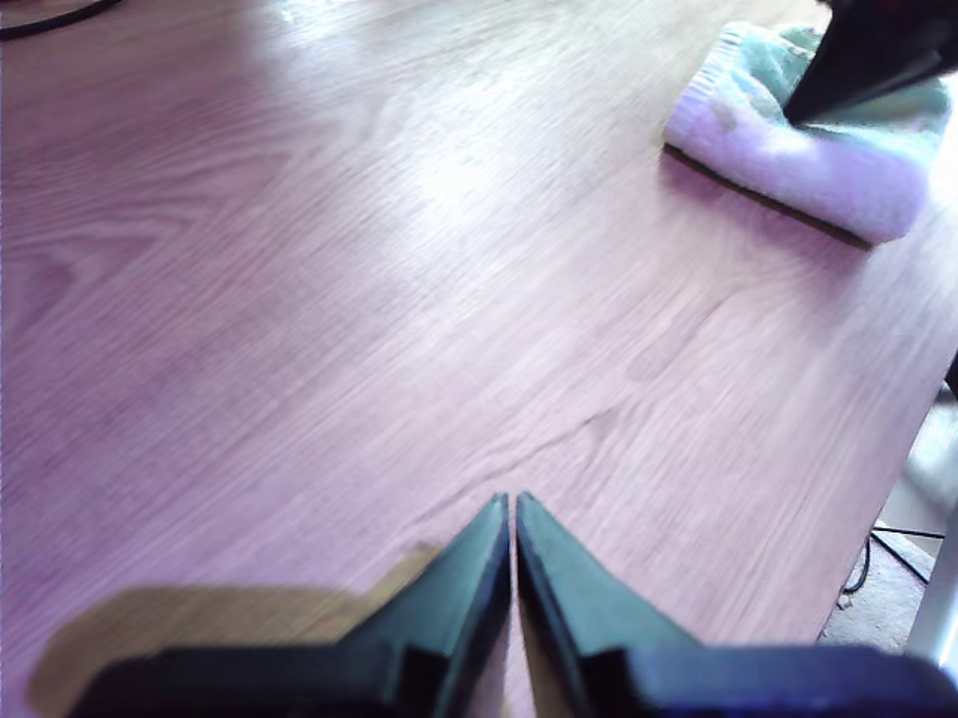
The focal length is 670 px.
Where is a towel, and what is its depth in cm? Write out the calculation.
Position in the image: (849, 168)
Edge pixels: (699, 71), (928, 172)
Apparent size = √((928 - 699)² + (172 - 71)²) = 250 px
Actual size ≈ 12.5 cm
Depth = focal length · actual size / apparent size = 670 · 12.5 / 250 = 33.5 cm
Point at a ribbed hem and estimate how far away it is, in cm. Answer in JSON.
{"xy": [693, 100], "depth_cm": 34.7}
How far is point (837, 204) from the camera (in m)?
0.32
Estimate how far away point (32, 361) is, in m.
0.22
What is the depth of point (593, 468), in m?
0.24
